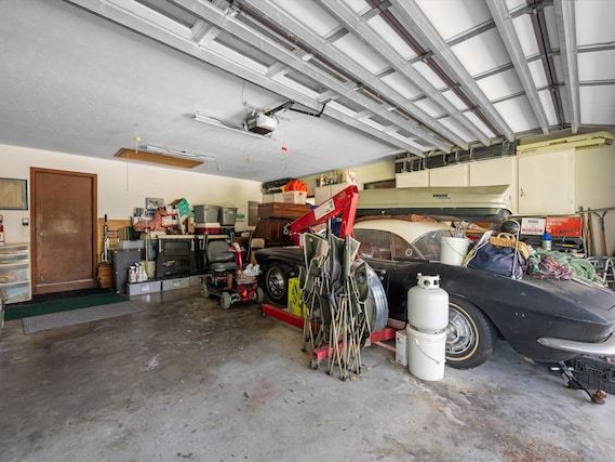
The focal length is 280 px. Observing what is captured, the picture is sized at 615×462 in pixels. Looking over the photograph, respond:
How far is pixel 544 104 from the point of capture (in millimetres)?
3295

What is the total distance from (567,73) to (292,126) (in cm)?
304

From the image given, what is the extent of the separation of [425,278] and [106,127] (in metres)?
4.79

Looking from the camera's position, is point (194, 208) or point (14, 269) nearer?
point (14, 269)

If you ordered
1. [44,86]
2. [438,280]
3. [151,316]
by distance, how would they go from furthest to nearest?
[151,316] → [44,86] → [438,280]

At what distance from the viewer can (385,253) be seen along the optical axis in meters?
3.38

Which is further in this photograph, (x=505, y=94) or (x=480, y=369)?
(x=505, y=94)

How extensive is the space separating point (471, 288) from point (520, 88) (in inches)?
87.8

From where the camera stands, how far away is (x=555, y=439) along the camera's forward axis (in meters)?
1.74

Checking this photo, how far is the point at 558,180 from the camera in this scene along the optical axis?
409cm

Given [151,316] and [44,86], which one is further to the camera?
[151,316]

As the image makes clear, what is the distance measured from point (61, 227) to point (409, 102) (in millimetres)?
6948

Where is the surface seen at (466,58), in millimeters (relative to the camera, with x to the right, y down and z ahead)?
(1387, -1497, 2440)

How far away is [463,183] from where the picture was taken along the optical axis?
16.4ft

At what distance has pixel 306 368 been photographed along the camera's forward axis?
103 inches

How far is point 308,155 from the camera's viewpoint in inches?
224

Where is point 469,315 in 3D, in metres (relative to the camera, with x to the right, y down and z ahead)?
(1.44, 0.75, 2.49)

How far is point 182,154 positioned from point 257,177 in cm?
278

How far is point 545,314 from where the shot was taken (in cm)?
211

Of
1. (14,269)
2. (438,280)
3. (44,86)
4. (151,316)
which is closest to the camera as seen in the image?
(438,280)

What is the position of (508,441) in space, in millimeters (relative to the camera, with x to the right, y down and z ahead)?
(1246, 1305, 1727)

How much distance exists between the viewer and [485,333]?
2423 millimetres

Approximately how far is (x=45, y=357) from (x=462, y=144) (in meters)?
6.14
